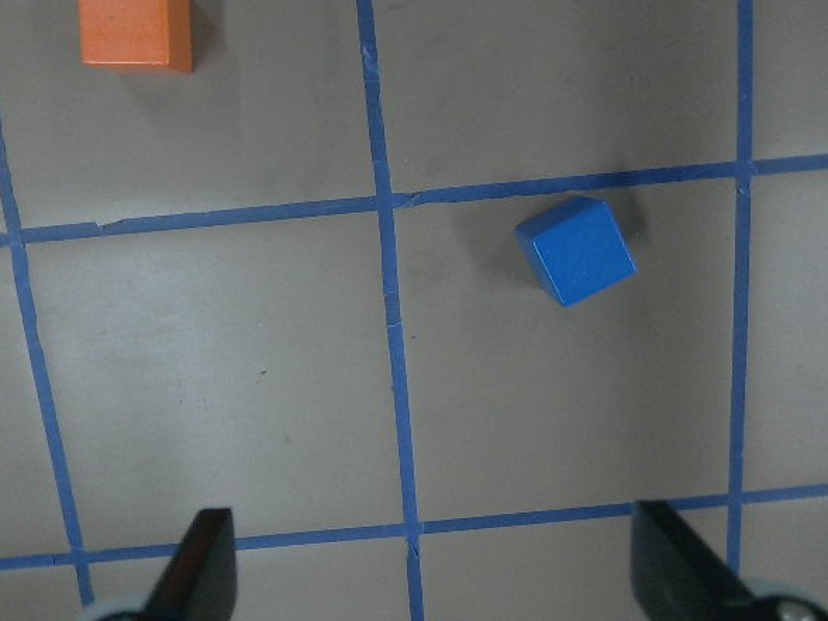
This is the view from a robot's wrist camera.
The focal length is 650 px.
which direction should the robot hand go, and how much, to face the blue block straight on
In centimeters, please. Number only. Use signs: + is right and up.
[10.0, 5.5]
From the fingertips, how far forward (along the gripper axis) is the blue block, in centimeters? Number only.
23.3
